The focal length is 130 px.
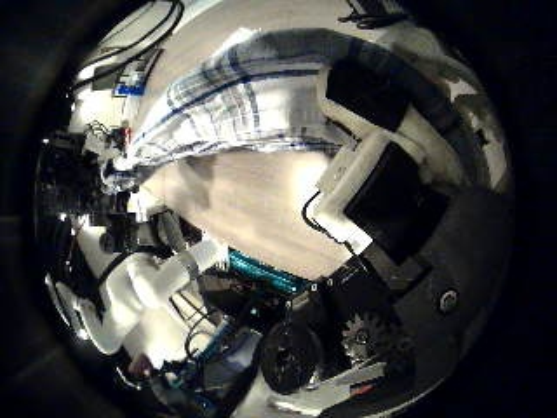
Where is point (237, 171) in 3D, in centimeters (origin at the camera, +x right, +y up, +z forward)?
(-7.2, 6.8, 25.3)

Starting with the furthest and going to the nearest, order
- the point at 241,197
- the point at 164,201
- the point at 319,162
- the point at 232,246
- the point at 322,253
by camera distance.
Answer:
the point at 164,201
the point at 232,246
the point at 241,197
the point at 322,253
the point at 319,162

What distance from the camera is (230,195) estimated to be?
27.6 cm

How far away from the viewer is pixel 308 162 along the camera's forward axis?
19.6 centimetres

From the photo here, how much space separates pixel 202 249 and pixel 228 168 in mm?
308

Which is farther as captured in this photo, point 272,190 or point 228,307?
point 228,307

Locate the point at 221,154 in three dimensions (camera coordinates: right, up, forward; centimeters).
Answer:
(-11.1, 11.0, 26.0)

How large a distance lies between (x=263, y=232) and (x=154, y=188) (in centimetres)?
58.4

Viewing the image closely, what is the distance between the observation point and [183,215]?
1.260 feet

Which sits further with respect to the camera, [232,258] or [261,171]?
[232,258]

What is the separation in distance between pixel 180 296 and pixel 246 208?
16.408 ft

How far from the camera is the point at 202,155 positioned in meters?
0.285

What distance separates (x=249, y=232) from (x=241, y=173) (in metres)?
0.126

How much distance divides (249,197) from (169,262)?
12.83 inches

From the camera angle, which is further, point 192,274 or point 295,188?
point 192,274

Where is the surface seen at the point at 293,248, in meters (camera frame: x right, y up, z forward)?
(0.038, -0.082, 0.244)

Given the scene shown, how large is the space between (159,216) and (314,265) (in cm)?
177.3

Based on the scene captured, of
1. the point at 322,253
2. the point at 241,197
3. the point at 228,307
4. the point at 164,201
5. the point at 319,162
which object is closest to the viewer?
the point at 319,162

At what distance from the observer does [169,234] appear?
48.66 inches

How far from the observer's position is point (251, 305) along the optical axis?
1.145ft

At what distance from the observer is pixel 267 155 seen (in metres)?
0.220

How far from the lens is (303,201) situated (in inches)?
8.43

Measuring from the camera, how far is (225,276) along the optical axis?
485 mm
